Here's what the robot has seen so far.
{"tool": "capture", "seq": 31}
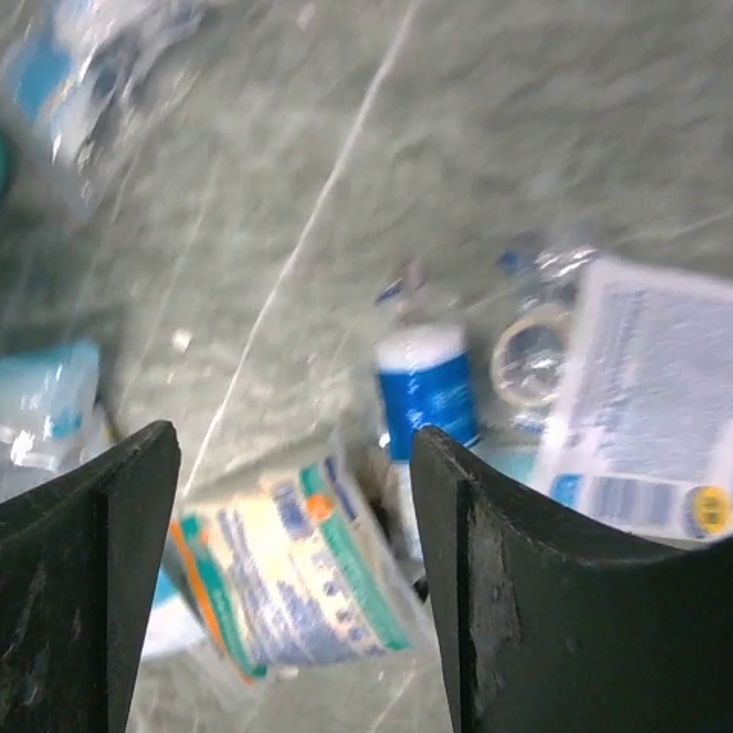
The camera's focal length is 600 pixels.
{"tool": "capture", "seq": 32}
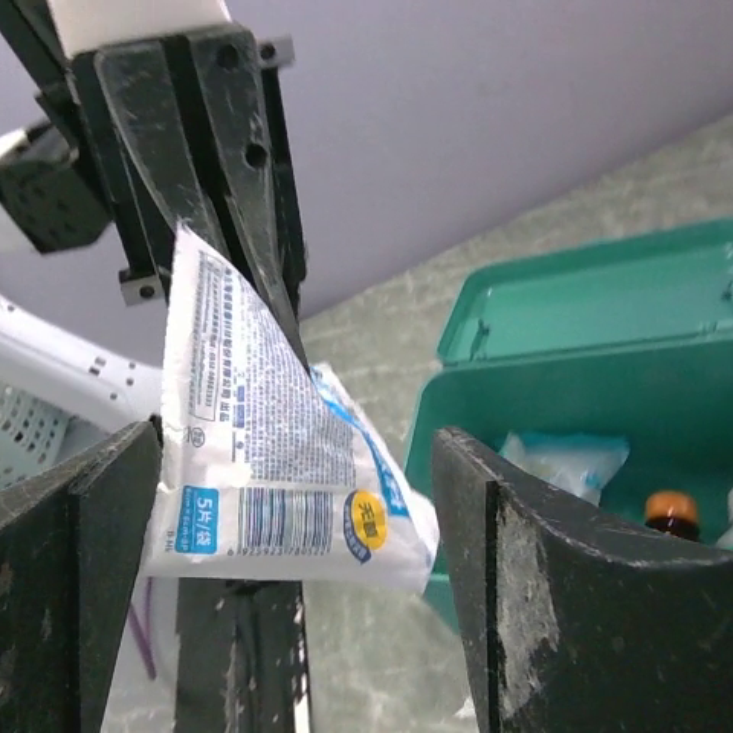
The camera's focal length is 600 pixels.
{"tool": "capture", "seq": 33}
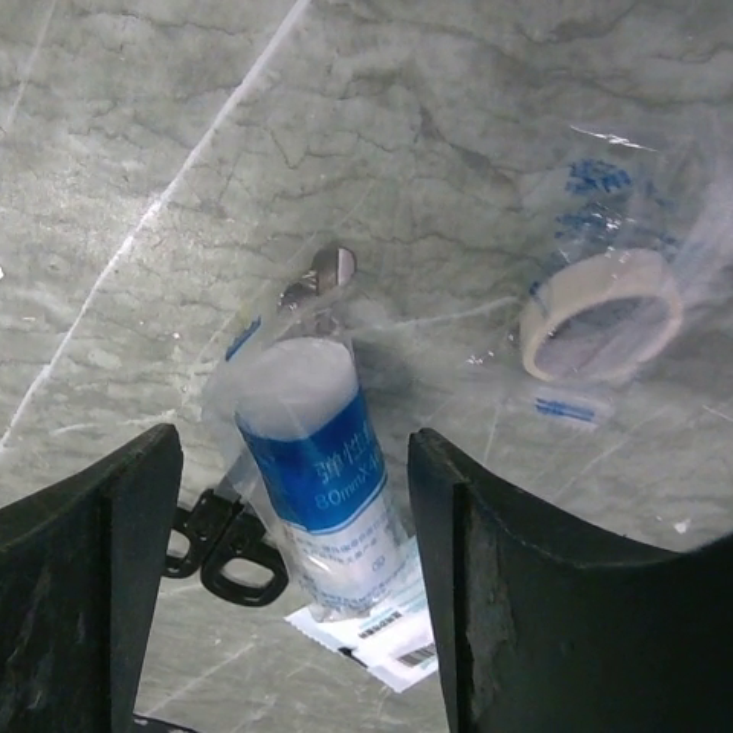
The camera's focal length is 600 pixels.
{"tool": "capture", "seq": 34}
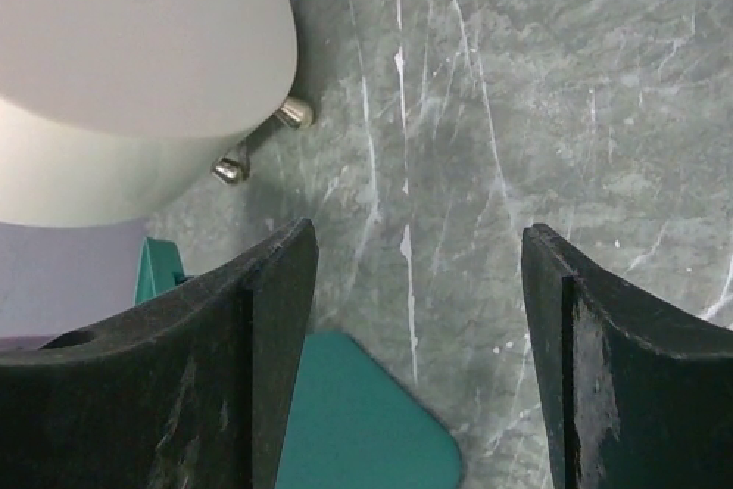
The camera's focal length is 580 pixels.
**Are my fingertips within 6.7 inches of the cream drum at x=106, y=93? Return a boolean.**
False

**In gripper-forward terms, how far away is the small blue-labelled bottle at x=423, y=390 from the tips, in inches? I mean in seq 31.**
About 1.4 inches.

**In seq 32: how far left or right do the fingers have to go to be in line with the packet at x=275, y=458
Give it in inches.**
Left 0.3 inches.

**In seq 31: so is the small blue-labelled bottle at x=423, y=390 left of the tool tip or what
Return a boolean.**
False

